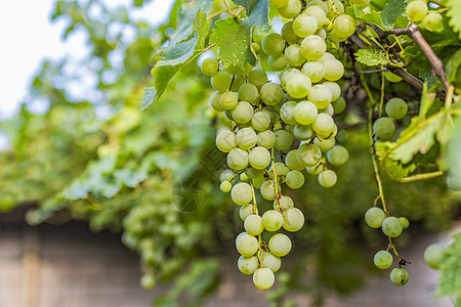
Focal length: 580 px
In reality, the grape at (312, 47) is 1.6 cm wide.
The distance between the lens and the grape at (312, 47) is 36.6 cm.
